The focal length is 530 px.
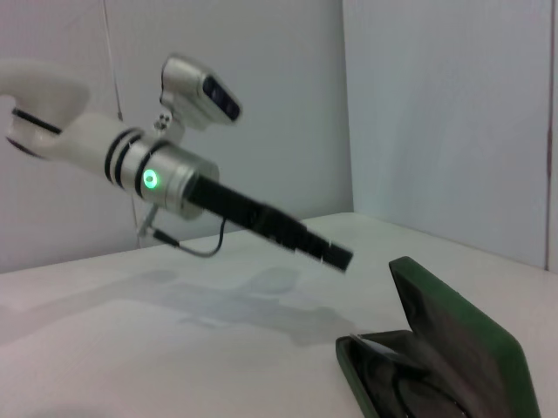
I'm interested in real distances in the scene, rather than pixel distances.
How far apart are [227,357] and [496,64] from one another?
435 millimetres

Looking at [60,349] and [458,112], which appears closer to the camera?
[60,349]

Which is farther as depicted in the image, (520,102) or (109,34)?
(109,34)

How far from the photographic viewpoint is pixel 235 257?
72.6 cm

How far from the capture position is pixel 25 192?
713 mm

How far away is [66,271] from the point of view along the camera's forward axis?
0.700 metres

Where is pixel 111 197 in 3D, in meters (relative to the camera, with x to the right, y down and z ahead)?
(-0.251, -0.019, 0.767)

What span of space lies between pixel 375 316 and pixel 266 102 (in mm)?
449

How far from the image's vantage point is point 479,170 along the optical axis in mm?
652

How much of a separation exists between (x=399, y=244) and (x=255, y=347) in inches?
13.59

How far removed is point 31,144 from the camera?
1.371 feet

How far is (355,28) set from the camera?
0.839 meters

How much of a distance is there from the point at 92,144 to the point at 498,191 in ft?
1.511

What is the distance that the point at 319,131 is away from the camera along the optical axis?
0.911 meters

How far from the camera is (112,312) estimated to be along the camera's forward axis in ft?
1.840

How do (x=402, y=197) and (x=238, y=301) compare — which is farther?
(x=402, y=197)

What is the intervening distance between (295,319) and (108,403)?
0.192m

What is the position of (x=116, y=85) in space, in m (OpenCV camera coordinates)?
(-0.233, -0.172, 0.735)

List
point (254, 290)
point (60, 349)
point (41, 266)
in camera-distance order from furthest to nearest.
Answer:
point (41, 266), point (254, 290), point (60, 349)

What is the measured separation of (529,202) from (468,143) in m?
0.109

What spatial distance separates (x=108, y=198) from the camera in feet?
2.509

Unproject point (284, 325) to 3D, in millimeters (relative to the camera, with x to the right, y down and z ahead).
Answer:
(0, 111, 508)

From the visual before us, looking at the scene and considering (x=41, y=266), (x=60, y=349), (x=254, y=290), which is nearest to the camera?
(x=60, y=349)
